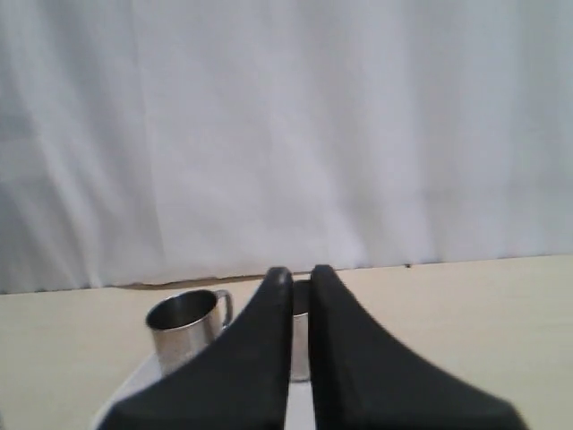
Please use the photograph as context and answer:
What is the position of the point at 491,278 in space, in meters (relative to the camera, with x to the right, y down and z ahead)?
(0.284, 0.112, 0.615)

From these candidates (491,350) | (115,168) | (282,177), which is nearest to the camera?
(491,350)

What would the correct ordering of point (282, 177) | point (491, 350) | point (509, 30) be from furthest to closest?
point (282, 177)
point (509, 30)
point (491, 350)

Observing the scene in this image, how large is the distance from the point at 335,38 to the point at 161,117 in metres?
0.291

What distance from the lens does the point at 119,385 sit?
1.738 ft

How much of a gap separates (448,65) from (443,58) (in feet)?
0.040

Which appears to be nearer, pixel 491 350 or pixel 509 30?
pixel 491 350

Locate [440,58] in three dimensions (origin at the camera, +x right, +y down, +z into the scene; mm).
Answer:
(207, -186, 595)

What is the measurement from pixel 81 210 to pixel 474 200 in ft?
2.108

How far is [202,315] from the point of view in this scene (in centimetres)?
54.0

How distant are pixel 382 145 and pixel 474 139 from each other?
0.408 feet

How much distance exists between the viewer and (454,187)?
64.4 cm

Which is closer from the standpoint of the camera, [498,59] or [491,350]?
[491,350]

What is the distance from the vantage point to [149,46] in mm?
665

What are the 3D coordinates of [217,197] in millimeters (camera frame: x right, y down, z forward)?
(-110, 0, 710)

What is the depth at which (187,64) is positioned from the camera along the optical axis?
661 millimetres

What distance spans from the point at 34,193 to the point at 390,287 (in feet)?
2.039

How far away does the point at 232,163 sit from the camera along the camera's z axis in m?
0.690

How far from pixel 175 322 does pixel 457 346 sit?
328 mm

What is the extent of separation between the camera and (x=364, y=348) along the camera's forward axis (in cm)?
7.5

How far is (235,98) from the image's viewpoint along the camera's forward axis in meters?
0.661

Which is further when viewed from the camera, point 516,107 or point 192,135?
point 192,135

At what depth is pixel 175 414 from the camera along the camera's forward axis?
0.171 feet
